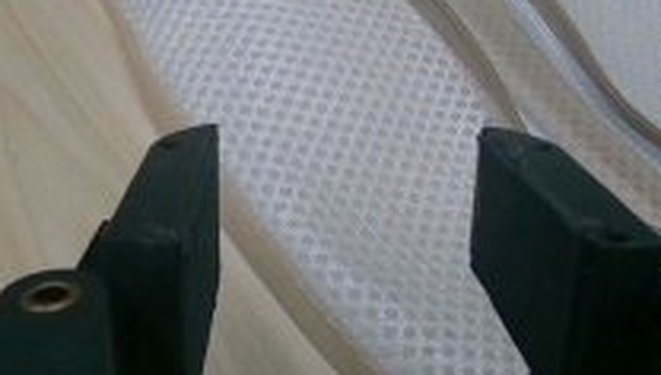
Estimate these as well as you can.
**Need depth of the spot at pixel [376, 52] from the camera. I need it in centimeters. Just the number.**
18.3

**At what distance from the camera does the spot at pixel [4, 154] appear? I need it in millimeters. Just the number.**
167

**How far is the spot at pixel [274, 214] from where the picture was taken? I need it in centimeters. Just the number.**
15.9

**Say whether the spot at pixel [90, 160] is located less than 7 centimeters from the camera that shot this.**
No

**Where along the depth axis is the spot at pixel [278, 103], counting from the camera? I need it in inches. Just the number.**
6.8

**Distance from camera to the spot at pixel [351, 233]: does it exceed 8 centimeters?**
Yes

